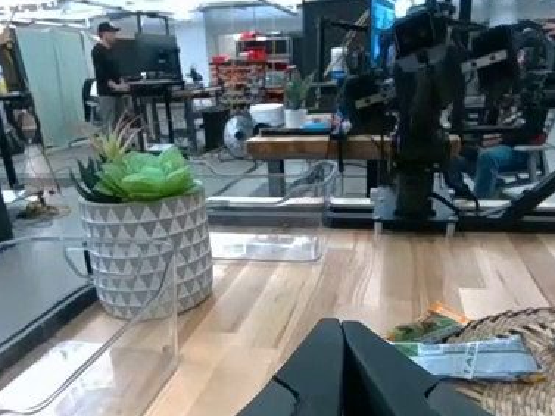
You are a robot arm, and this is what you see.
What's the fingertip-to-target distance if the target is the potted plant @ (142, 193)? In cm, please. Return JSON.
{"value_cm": 40.2}

